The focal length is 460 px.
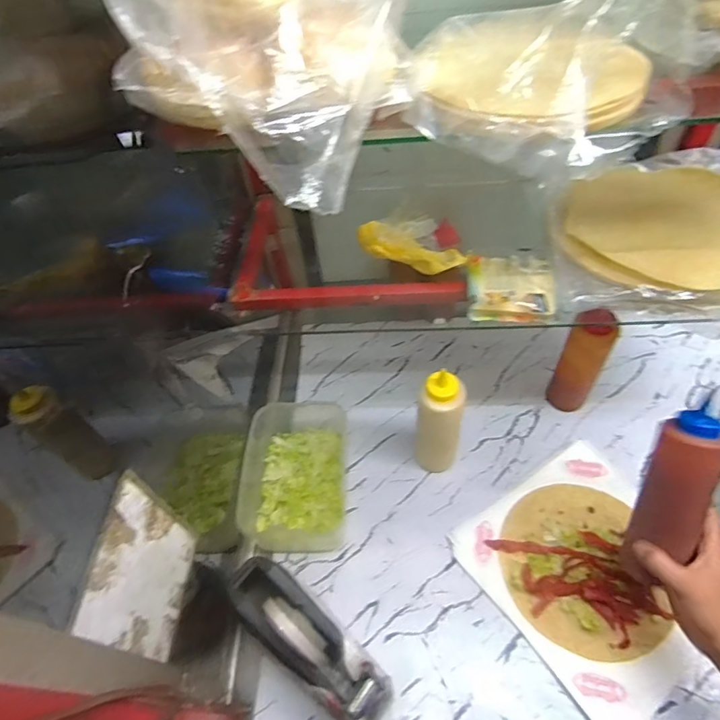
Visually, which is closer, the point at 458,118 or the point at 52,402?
the point at 458,118

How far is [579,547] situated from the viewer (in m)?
0.591

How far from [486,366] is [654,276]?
0.347 m

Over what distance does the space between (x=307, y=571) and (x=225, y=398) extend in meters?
1.058

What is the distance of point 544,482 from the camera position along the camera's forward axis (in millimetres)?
659

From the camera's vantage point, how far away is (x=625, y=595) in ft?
1.815

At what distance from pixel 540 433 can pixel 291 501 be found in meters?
0.390

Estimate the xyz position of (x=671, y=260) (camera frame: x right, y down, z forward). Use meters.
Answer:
(0.326, -0.104, 0.486)

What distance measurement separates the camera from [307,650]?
47.3cm

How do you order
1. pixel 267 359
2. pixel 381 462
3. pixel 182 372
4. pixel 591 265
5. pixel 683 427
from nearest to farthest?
pixel 683 427 < pixel 591 265 < pixel 381 462 < pixel 267 359 < pixel 182 372

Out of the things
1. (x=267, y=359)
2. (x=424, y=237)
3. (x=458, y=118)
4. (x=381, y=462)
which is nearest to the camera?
(x=458, y=118)

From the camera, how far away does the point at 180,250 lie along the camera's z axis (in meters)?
1.231

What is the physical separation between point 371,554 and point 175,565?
27.6 cm

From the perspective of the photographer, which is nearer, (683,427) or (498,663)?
(683,427)

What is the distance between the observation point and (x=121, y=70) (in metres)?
0.334

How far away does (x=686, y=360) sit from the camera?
766mm

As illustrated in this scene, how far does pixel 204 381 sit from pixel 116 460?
2.699 ft

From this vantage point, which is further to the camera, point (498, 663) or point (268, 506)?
point (268, 506)

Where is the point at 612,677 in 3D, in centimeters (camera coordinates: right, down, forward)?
(27.5, 34.6, 50.7)

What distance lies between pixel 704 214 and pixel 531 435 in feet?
1.182

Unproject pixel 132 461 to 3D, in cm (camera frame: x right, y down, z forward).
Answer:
(-36.5, 16.3, 74.6)

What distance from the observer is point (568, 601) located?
1.838 ft

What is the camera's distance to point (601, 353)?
0.620 m
